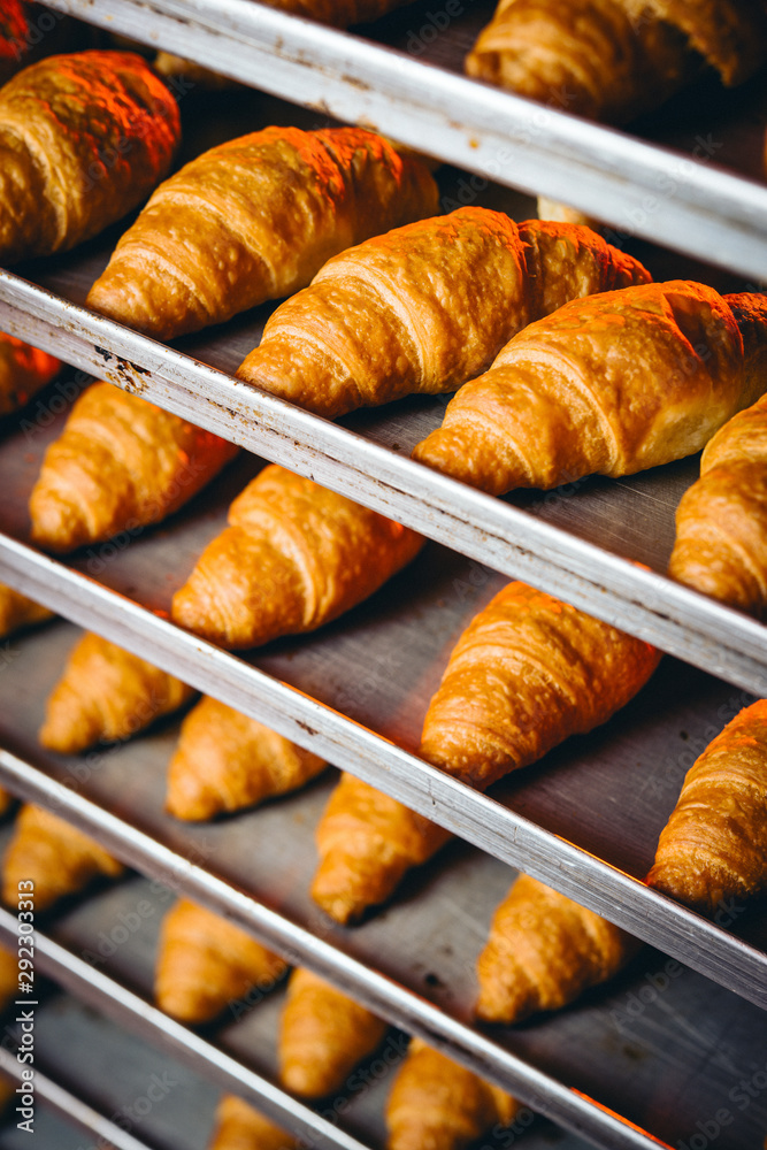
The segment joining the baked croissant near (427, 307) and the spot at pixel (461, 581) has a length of 141 mm.
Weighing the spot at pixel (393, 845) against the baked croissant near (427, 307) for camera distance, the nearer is the baked croissant near (427, 307).
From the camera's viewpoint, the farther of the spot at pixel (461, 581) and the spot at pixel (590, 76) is the spot at pixel (461, 581).
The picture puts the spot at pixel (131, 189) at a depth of 434 mm.
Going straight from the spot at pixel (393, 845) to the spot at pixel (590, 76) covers 312 mm.
